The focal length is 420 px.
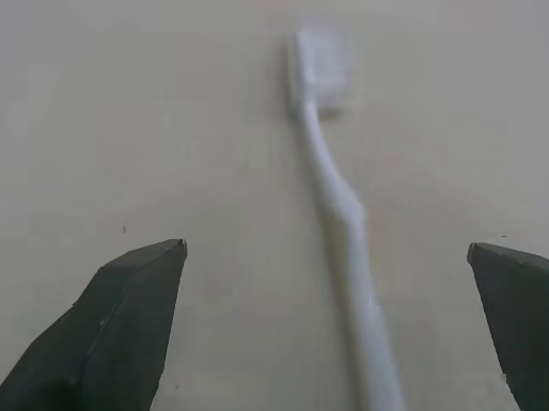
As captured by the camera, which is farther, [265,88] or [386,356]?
[265,88]

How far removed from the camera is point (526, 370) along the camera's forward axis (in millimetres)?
73

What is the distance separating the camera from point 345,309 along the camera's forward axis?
0.12 meters

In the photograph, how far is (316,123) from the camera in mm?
148

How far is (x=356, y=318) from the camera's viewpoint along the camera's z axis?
113 mm

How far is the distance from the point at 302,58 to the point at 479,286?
0.344ft

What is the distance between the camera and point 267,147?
5.83 inches

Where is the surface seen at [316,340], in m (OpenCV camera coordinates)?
(0.011, 0.037, 0.112)

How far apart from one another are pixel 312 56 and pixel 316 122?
0.03 m

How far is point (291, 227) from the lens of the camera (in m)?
0.13

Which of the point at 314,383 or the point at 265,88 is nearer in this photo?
the point at 314,383

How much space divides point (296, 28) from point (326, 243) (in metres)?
0.09

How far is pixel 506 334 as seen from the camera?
3.19 inches

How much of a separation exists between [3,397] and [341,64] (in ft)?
0.46

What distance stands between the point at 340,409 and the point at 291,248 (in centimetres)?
4.7

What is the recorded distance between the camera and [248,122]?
0.503 feet

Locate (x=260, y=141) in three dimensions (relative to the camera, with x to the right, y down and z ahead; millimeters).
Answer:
(-5, -22, 149)

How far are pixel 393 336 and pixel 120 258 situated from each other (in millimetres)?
71

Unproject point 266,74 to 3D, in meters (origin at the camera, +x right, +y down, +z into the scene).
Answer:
(-0.003, -0.049, 0.160)

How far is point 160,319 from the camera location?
3.34 inches
